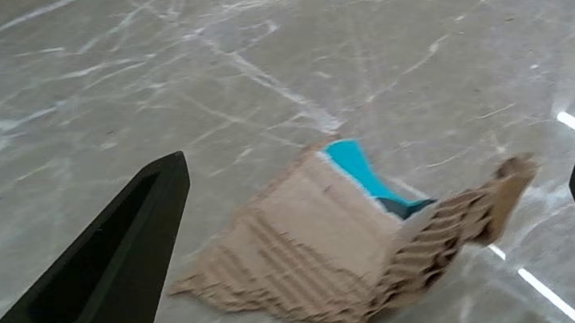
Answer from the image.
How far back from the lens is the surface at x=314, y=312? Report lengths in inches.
6.9 inches, roughly.

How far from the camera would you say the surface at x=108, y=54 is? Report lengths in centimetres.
Close to 31.7 centimetres.

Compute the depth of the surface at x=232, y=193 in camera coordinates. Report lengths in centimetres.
Approximately 22.2 centimetres.

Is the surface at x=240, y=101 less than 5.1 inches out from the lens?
No.

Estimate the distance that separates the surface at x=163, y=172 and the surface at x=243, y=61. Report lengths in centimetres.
I'd say 18.0 centimetres.

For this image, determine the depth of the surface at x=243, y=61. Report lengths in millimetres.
Depth: 285 millimetres.

